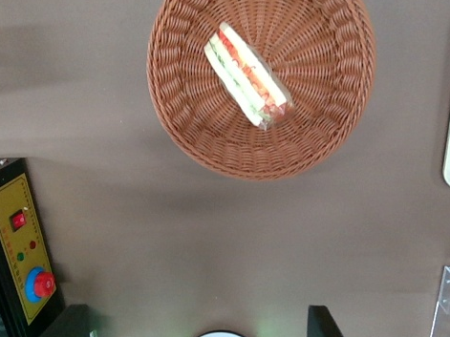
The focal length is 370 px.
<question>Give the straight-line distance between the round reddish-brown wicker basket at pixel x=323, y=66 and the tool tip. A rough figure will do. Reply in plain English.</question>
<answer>The gap between the jaw tips and the round reddish-brown wicker basket is about 434 millimetres.</answer>
